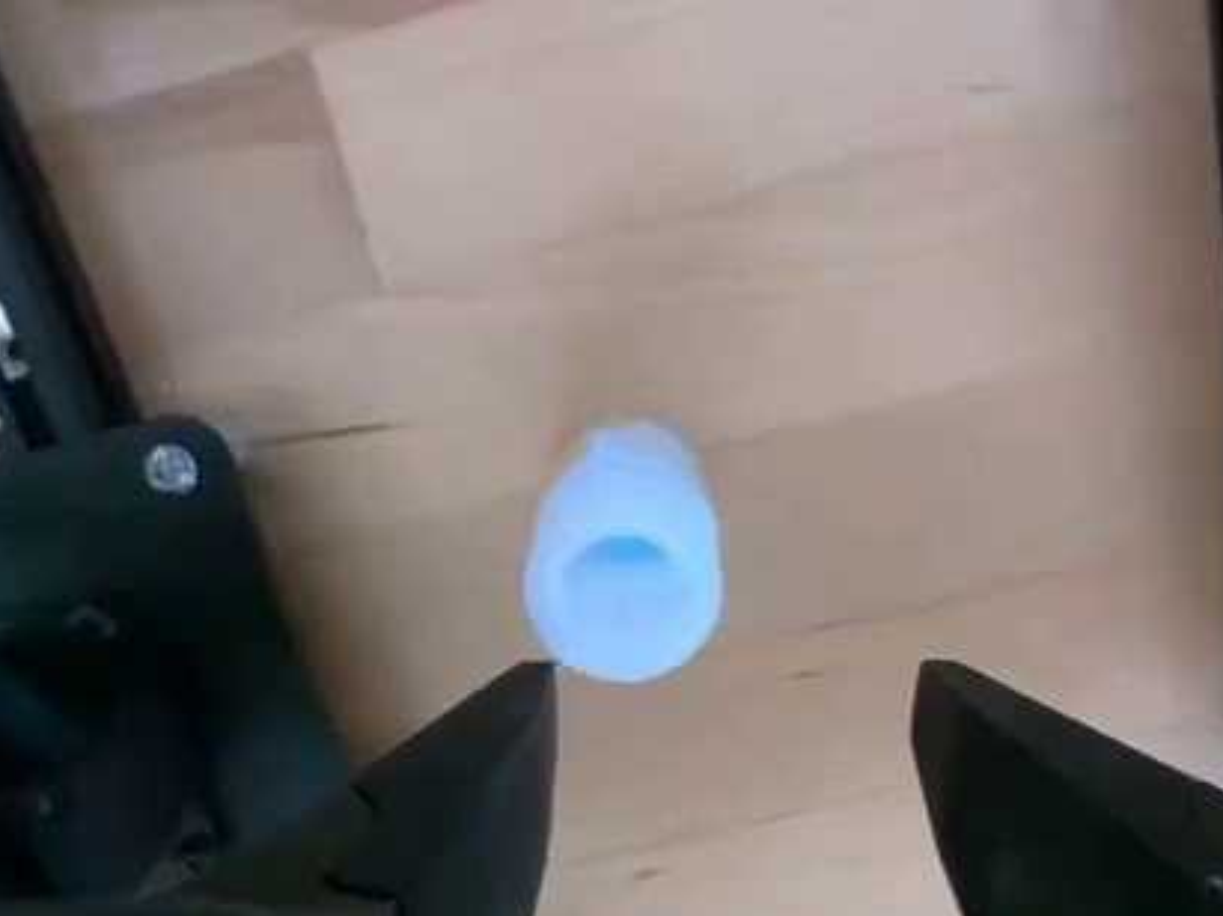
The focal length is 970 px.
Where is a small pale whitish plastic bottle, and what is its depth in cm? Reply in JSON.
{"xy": [623, 584], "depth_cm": 15.2}
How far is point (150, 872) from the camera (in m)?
0.173
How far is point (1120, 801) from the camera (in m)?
0.070
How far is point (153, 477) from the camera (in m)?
0.183
